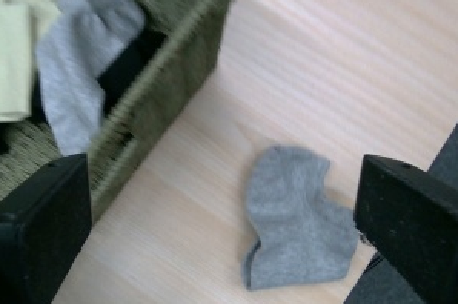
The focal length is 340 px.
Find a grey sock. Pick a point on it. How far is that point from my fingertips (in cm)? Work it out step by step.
Where the fingertips would meet: pixel (221, 169), depth ≈ 11.2 cm
Grey sock: pixel (302, 251), depth ≈ 24.7 cm
Ahead = object depth − fingertip depth = 24.7 − 11.2 = 13.5 cm
Right of the fingertips ≈ 7.1 cm
Down from the fingertips ≈ 6.8 cm
Straight-line distance = √(ahead² + right² + down²) = √(13.5² + 7.1² + 6.8²) = 16.7 cm
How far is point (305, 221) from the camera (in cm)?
24.8
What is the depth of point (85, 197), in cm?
9.0
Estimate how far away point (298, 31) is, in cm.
26.9
